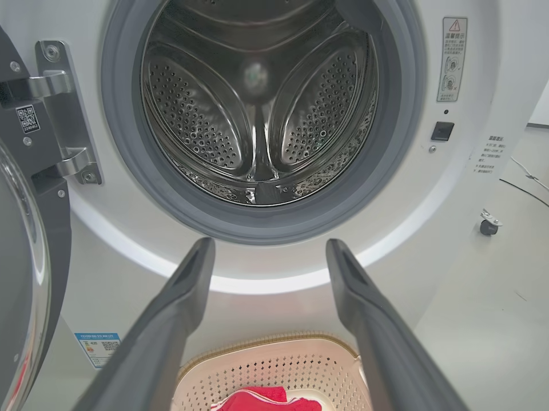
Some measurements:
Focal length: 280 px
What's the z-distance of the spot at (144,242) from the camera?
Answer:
I'd say 354 millimetres.
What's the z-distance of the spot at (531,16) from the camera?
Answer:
I'd say 247 millimetres.
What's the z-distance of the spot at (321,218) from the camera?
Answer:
I'd say 358 millimetres.
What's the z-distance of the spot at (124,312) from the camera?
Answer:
I'd say 389 millimetres.
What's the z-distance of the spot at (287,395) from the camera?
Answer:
I'd say 453 millimetres.
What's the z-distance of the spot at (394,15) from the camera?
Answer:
I'd say 250 millimetres.
